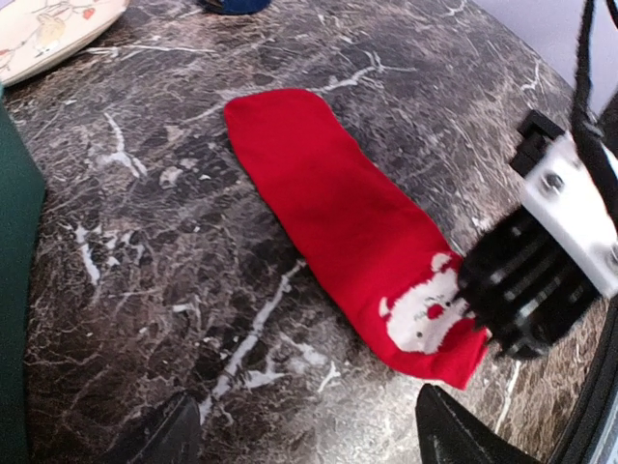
distance from camera to the spot at (209, 123)? 21.7 centimeters.
Looking at this photo, is the spot at (220, 388) farther from the camera than the spot at (357, 253)? Yes or no? No.
Can you tell me which is farther away, the spot at (118, 293) or the spot at (364, 109)? The spot at (364, 109).
Guess how far the spot at (280, 351) is from the lens. 16.6 centimeters.
